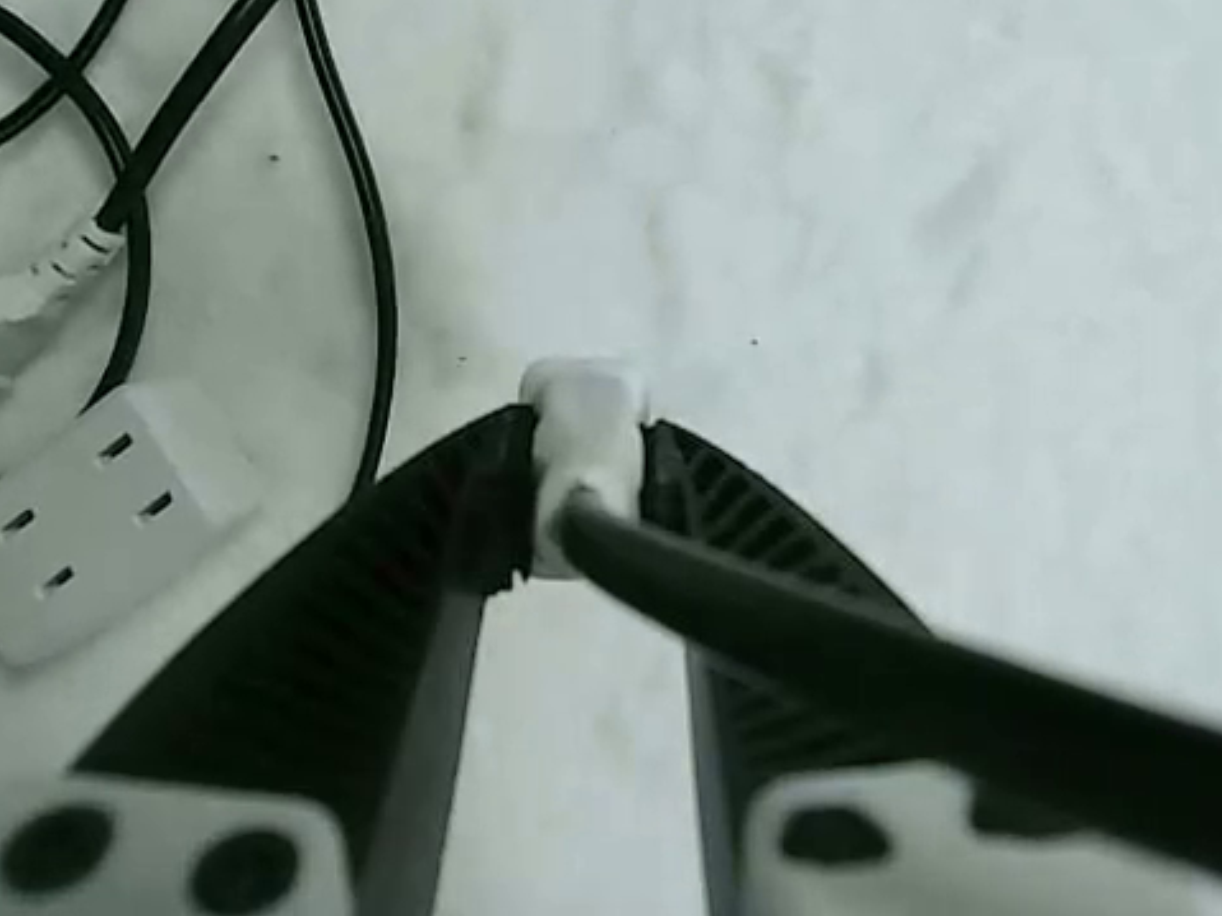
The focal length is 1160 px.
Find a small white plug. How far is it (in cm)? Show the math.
Pixel: (582, 417)
Opposite edges: (533, 470), (642, 463)
Size in pixels = √((642 - 533)² + (470 - 463)²) = 109 px
True size ≈ 1.2 cm
Depth = focal length · true size / size in pixels = 1160 · 1.2 / 109 = 12.8 cm
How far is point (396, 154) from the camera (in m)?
0.214
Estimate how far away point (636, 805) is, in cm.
20.1
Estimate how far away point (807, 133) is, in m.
0.206
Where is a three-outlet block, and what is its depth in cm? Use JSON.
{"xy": [93, 521], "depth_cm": 20.0}
